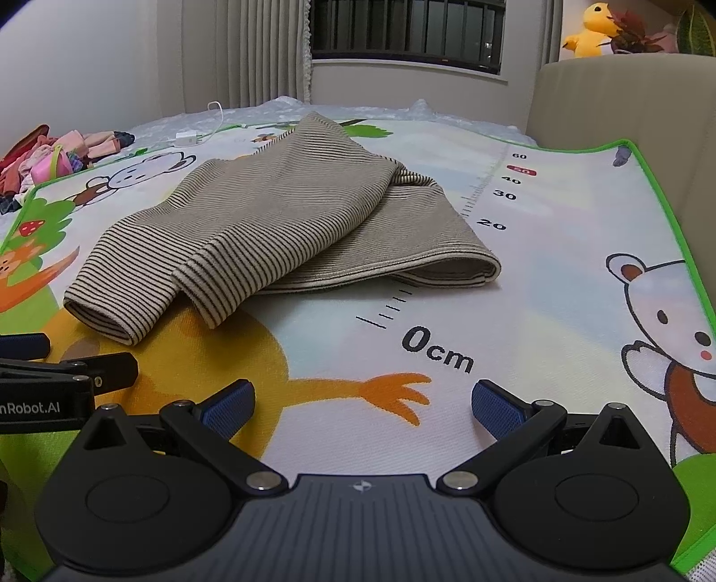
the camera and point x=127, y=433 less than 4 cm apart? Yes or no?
no
